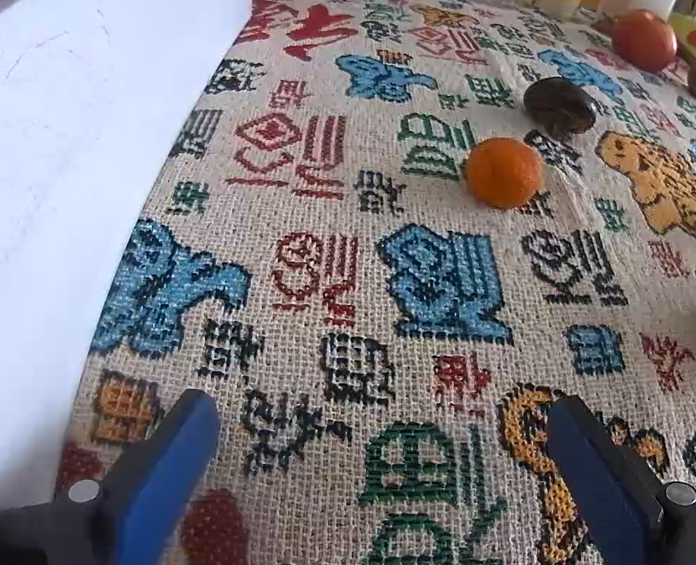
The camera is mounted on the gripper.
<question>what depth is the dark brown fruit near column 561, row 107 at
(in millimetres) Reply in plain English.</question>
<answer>The dark brown fruit near column 561, row 107 has a depth from the camera of 210 mm.</answer>
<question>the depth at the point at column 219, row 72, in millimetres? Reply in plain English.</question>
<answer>Measured from the camera, the point at column 219, row 72 is 241 mm away.</answer>
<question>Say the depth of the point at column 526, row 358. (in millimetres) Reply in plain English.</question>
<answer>From the viewpoint of this photo, the point at column 526, row 358 is 138 mm away.</answer>
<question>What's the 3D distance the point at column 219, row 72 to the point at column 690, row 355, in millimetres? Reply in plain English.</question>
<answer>Measured point to point, the point at column 219, row 72 and the point at column 690, row 355 are 281 mm apart.</answer>
